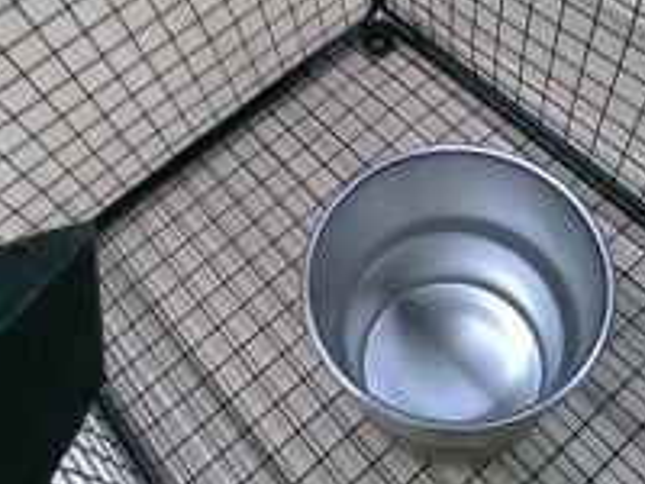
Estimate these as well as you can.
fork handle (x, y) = Not visible
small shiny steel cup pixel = (x=459, y=295)
